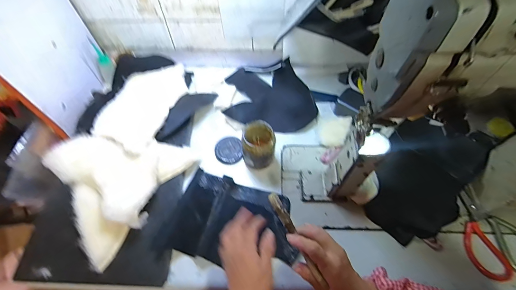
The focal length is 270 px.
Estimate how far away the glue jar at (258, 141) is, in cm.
54.0
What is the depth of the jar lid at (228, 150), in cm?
59.0
